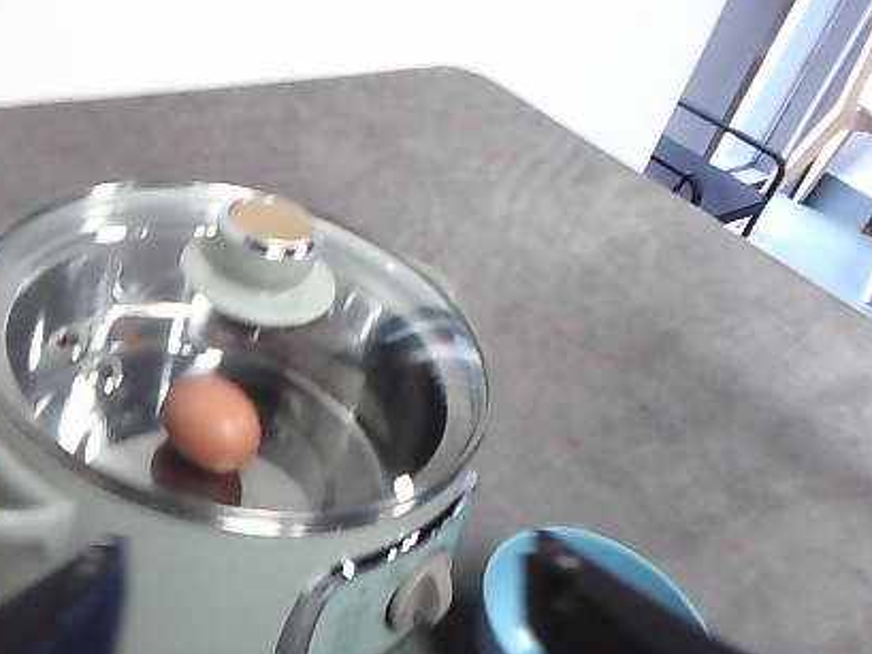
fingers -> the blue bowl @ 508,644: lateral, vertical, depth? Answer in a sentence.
Move 9.1 centimetres to the right, 22.8 centimetres down and 29.3 centimetres forward.
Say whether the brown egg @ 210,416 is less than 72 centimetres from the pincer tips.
Yes
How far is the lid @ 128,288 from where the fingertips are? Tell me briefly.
Looks like 37.4 centimetres.
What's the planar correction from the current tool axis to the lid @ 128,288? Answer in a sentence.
In the gripper frame, pointing the fingers straight at the lid @ 128,288 calls for a shift of 10.0 centimetres to the left and 6.0 centimetres down.
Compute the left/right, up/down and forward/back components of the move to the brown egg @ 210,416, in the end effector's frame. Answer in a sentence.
Using the gripper's own axes, the move from the fingertips to the brown egg @ 210,416 is 5.9 centimetres to the left, 12.0 centimetres down and 33.1 centimetres forward.
